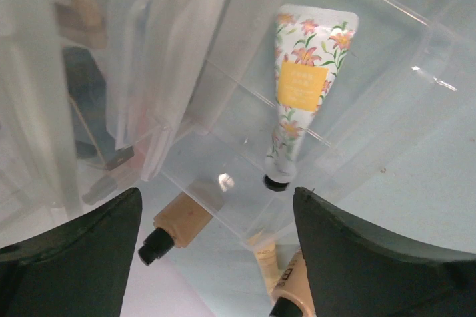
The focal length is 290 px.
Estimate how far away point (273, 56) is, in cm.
17.9
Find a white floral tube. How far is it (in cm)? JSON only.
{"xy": [316, 30], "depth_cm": 14.2}
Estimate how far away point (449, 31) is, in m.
0.123
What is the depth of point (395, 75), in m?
0.144
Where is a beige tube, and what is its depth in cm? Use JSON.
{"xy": [291, 293], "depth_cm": 23.1}
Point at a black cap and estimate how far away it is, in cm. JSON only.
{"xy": [159, 242], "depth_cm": 26.2}
